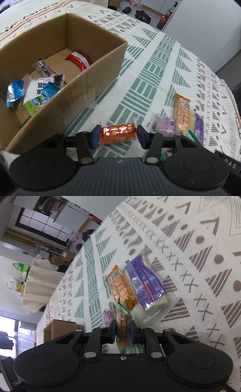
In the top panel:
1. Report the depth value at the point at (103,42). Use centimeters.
16.8
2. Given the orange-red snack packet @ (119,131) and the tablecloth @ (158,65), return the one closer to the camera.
orange-red snack packet
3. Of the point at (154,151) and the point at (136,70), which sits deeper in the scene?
point at (136,70)
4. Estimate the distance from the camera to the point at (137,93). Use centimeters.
23.2
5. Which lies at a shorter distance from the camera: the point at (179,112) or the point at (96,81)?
point at (96,81)
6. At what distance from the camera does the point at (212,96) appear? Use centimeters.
30.8
